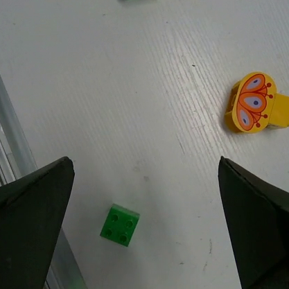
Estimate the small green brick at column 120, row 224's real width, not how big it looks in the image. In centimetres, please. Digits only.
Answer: 3.2
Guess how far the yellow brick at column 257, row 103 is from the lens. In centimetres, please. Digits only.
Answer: 27.2
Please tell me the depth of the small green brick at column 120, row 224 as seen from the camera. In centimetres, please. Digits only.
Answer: 27.8
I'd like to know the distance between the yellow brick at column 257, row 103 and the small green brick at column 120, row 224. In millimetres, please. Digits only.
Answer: 185
